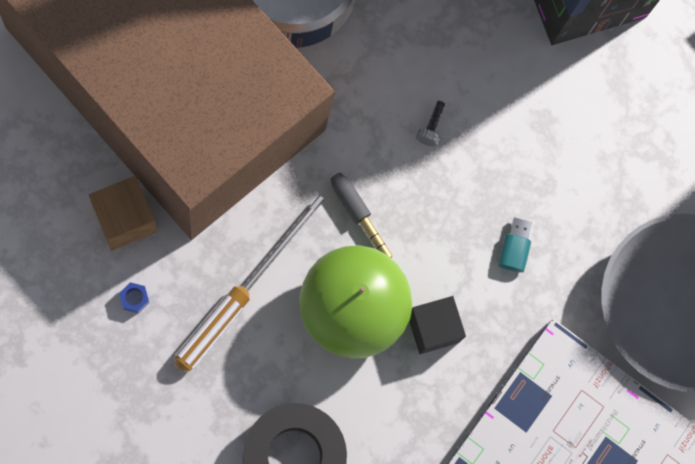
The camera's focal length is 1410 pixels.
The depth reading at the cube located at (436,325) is 0.846 m.
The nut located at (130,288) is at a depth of 0.853 m.
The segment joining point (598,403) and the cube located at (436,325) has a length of 0.110 m.
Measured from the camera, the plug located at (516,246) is 0.878 m away.
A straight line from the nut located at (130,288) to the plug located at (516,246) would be 0.239 m long.
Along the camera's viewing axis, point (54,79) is 0.871 m out.
